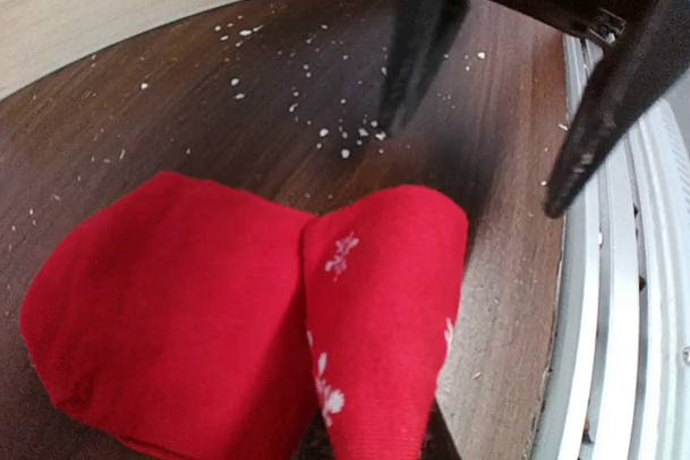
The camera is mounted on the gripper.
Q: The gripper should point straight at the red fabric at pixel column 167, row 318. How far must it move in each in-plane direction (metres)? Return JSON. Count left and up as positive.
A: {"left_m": 0.056, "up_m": 0.020}
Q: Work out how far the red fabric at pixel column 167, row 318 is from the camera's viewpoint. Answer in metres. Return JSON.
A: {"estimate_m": 0.089}
